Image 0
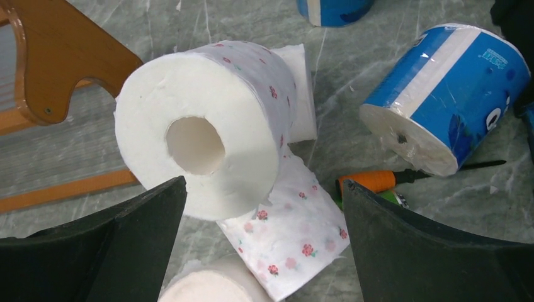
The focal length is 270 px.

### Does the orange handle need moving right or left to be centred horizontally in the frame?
left

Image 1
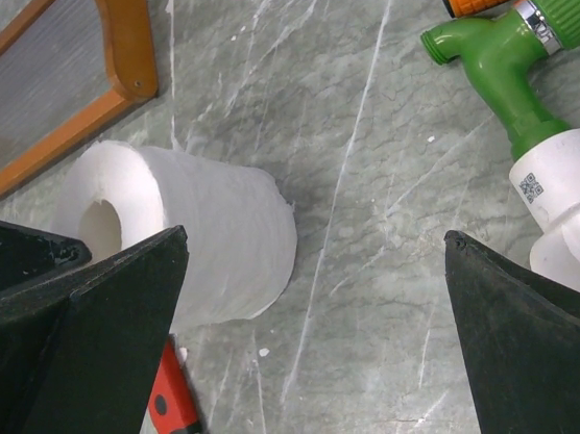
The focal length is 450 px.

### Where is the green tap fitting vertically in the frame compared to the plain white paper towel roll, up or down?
up

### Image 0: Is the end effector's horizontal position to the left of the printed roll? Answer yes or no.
yes

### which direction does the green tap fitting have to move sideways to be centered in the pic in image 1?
left

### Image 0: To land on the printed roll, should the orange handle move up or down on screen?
up

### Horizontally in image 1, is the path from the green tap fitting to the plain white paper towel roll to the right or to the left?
left

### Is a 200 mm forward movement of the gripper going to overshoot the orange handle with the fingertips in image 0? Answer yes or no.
yes

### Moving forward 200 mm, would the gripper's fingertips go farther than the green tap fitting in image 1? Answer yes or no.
yes

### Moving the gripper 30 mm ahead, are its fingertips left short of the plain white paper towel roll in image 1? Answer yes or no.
yes

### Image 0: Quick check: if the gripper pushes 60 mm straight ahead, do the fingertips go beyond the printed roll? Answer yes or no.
no

